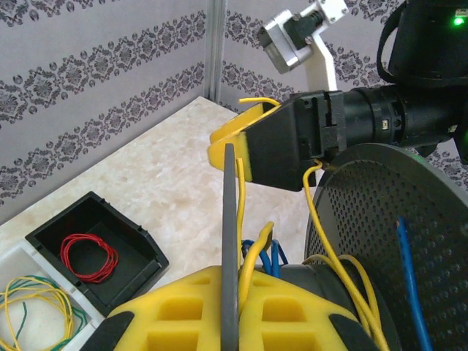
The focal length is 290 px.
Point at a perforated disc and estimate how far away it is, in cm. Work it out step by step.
Location: (374, 183)
Opposite edges: (391, 146), (391, 312)
Span in pixels = 312 - 146 = 166 px
Physical span: about 7.0 cm
Depth = focal length * physical span / span in pixels = 290 * 7.0 / 166 = 12.2 cm
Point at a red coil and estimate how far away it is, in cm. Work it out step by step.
Location: (98, 277)
Opposite edges: (65, 237), (110, 275)
Span in pixels = sqrt((110 - 65)^2 + (275 - 237)^2) = 59 px
Physical span: about 10.2 cm
Depth = focal length * physical span / span in pixels = 290 * 10.2 / 59 = 50.1 cm
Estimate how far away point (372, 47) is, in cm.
58.9
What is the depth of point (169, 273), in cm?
49.4
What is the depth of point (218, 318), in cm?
6.3
